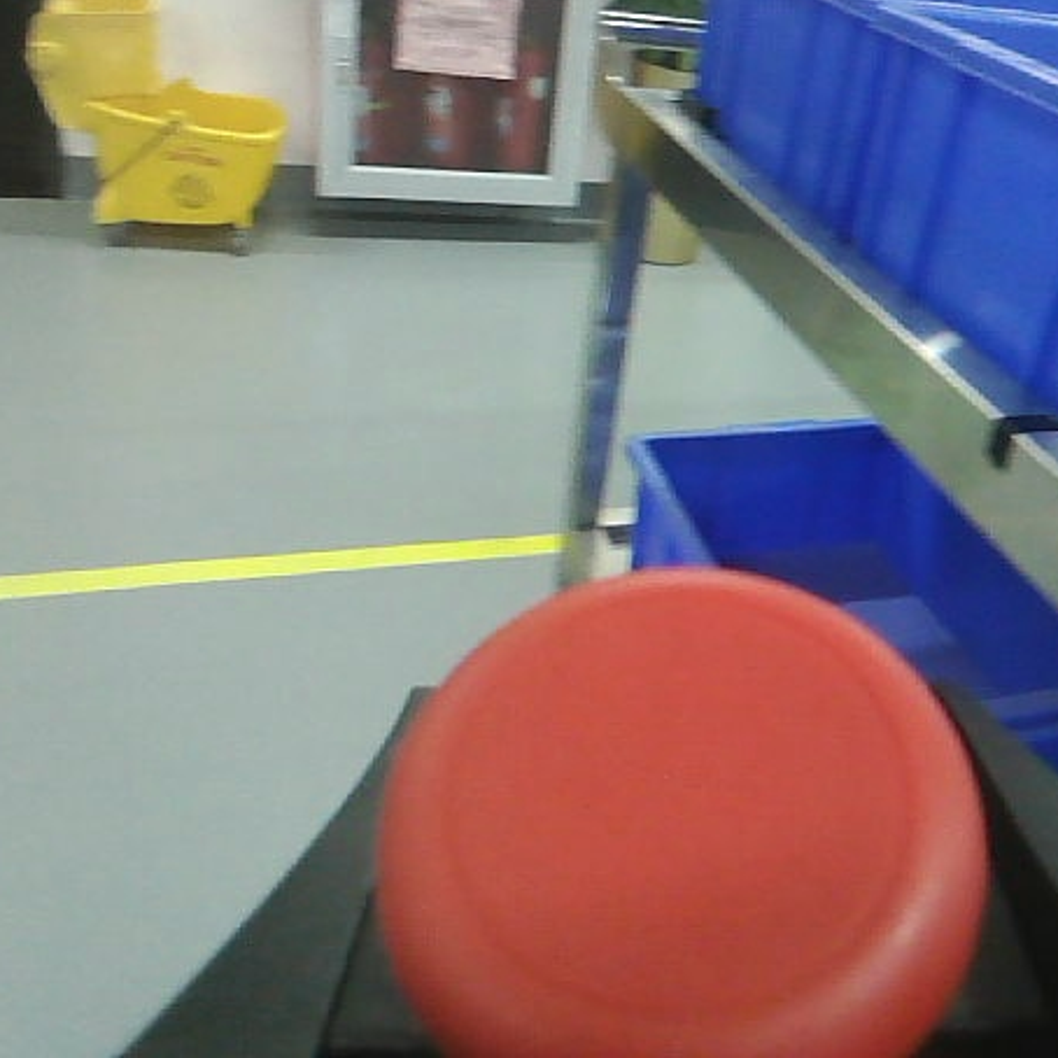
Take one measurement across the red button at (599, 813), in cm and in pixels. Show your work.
Actual size ≈ 4.4 cm
Opposite edges: (385, 813), (979, 813)
Size in the image = 979 − 385 = 594 px
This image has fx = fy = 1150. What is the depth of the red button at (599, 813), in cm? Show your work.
Depth = focal length × actual size ÷ size in the image = 1150 × 4.4 ÷ 594 = 8.5 cm
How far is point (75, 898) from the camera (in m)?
1.265
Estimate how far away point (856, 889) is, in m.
0.080
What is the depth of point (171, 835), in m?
1.357
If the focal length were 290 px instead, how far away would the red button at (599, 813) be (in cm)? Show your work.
Depth = focal length × actual size ÷ size in the image = 290 × 4.4 ÷ 594 = 2.1 cm
